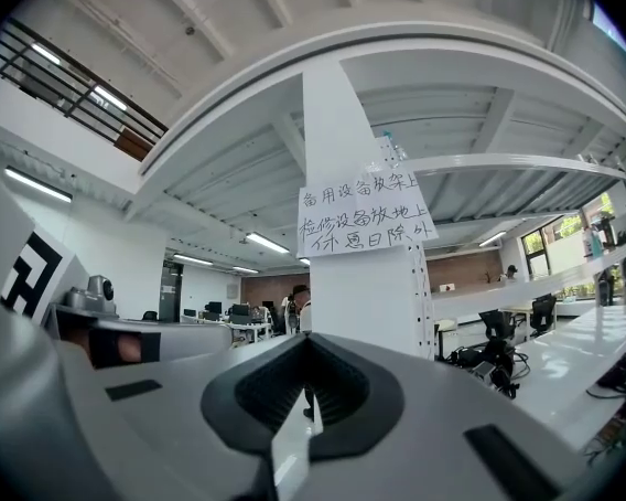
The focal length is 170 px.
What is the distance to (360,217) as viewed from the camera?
0.345m

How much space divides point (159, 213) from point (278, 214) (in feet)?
7.041

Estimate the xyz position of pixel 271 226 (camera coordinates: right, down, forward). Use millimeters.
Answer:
(-825, -474, 3225)

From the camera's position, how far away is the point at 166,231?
9.048ft

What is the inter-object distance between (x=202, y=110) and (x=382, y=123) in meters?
1.550

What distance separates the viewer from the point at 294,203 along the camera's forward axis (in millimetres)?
2479

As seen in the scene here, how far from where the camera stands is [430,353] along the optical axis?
31.2cm

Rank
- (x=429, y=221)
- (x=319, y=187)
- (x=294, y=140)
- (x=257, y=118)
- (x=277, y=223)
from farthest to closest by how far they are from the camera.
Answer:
(x=277, y=223) > (x=294, y=140) > (x=257, y=118) > (x=319, y=187) > (x=429, y=221)

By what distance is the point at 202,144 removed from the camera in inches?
40.71

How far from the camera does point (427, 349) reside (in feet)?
1.041

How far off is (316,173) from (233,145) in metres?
1.458

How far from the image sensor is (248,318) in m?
3.838

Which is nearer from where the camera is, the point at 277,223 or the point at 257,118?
the point at 257,118

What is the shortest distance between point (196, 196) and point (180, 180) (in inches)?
15.59

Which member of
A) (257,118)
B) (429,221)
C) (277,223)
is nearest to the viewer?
(429,221)

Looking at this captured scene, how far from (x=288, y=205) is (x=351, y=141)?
86.54 inches

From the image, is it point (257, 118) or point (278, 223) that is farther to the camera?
point (278, 223)

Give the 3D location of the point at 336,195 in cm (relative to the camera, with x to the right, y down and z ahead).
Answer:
(5.8, -13.2, 38.7)

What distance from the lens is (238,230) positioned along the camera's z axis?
320.2 cm

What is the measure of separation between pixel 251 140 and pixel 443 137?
1.915 m

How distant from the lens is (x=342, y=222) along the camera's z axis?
35.6 centimetres

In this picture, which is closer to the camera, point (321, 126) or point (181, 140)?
point (321, 126)

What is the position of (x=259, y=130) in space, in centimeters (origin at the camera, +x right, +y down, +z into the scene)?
(-47.4, -107.4, 125.2)
